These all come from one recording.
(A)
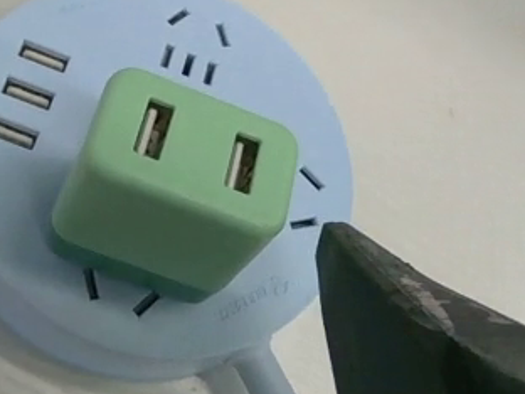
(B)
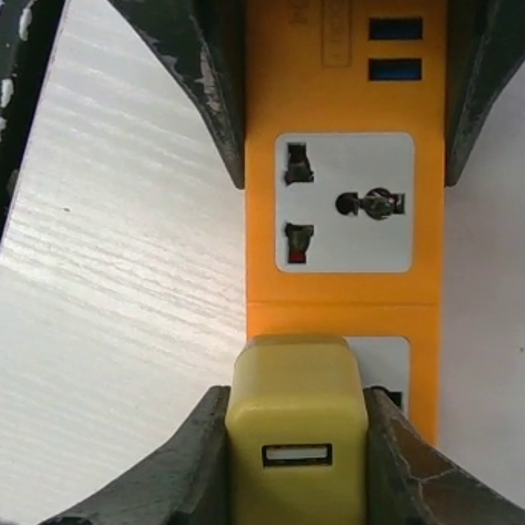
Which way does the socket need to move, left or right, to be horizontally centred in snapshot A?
right
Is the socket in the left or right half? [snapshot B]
right
